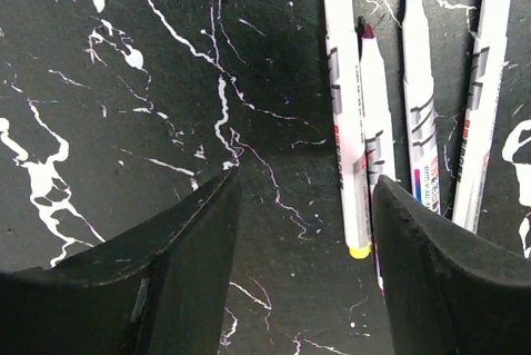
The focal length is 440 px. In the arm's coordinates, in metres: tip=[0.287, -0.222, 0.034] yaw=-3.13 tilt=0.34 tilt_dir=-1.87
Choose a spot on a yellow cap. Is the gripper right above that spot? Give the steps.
Yellow cap: pixel (358, 253)
Spot straight below the gripper: (300, 147)
Gap right in the image ≈ 0.024 m
Gap up in the image ≈ -0.051 m
Image right, in the arm's axes = (cos(yaw), sin(yaw)) = (cos(-3.13), sin(-3.13)) = (-1.000, -0.012)
Image up, in the arm's axes = (-sin(yaw), cos(yaw)) = (0.012, -1.000)
Move = gap right * image right + gap up * image up = 0.024 * (-1.000, -0.012) + (-0.051) * (0.012, -1.000) = (-0.025, 0.051) m
Target = tip + move = (0.287, -0.222) + (-0.025, 0.051) = (0.262, -0.171) m
Distance to move = sqrt((-0.025)^2 + 0.051^2) = 0.057 m
Lined up (within 0.02 m)? 0.057 >= 0.02, so no
